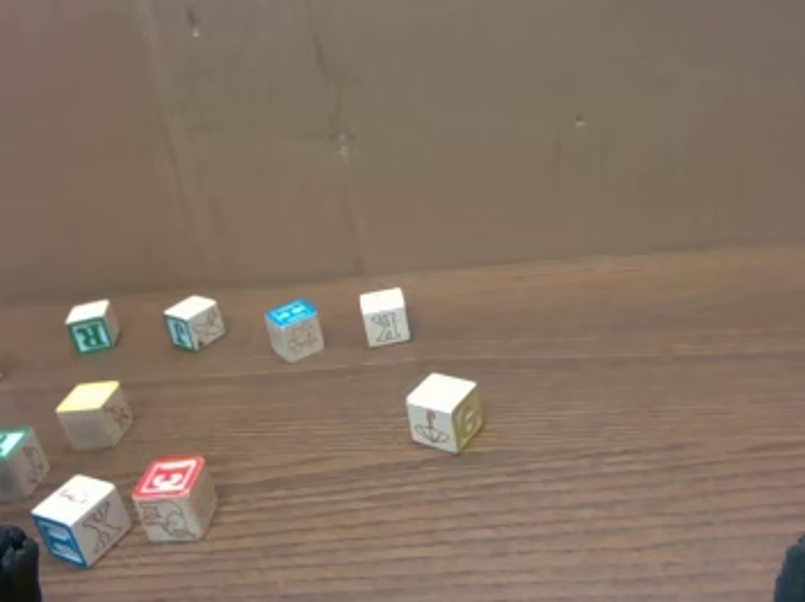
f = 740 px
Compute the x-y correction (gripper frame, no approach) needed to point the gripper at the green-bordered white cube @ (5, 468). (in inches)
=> left 9.5; down 7.5
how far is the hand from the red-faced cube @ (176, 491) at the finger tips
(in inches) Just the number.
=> 12.0
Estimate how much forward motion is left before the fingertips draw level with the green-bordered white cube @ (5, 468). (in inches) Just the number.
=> 10.5
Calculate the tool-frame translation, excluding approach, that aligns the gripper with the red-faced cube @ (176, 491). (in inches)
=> left 4.9; down 6.6
